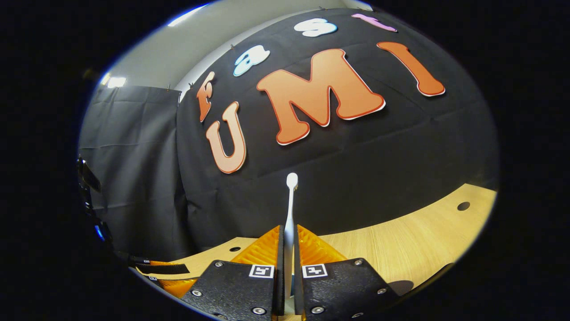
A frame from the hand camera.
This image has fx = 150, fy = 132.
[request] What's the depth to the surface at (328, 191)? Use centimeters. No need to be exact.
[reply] 42 centimeters
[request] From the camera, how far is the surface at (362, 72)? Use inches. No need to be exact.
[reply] 12 inches
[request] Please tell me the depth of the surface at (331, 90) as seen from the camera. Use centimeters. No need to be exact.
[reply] 36 centimeters
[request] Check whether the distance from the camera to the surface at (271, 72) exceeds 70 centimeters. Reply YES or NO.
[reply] NO
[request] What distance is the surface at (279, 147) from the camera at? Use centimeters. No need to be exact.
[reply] 47 centimeters
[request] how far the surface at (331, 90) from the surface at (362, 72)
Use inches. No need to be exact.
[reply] 5 inches
